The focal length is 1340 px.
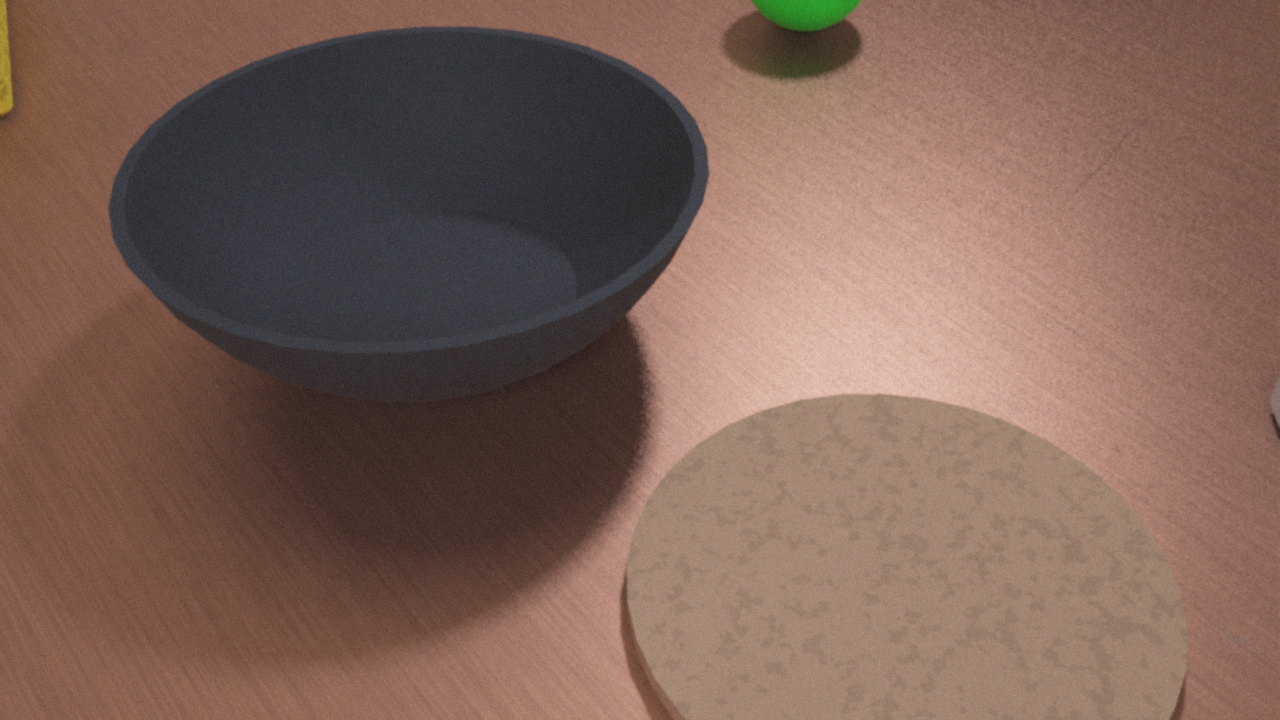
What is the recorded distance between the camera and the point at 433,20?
0.414 meters

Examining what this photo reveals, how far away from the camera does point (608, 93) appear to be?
31.5cm

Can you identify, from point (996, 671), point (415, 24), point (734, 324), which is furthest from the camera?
point (415, 24)

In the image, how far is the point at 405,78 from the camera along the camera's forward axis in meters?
0.328

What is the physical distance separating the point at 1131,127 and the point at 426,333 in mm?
203

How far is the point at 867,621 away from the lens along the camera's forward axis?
0.233 meters

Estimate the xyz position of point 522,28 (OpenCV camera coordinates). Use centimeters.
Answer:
(-3.6, -10.1, 41.0)

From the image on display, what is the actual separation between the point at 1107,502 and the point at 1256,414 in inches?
1.93

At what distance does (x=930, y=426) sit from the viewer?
0.886 ft

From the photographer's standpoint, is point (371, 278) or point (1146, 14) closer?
point (371, 278)

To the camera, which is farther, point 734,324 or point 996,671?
point 734,324

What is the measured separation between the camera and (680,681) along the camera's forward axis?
0.734ft

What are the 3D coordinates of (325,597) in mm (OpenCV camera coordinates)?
(-57, 43, 242)

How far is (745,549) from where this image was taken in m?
0.246

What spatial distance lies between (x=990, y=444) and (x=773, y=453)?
4.3 cm

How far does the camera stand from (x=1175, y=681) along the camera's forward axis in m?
0.223

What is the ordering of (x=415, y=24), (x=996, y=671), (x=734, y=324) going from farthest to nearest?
(x=415, y=24)
(x=734, y=324)
(x=996, y=671)

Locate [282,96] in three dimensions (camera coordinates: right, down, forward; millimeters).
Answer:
(-85, -62, 317)

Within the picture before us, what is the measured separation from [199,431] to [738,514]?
112 mm

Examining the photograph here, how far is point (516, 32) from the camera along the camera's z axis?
0.325 meters

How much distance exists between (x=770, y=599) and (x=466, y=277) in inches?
4.45

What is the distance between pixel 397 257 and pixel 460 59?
0.053 m

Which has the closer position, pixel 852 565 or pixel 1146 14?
pixel 852 565
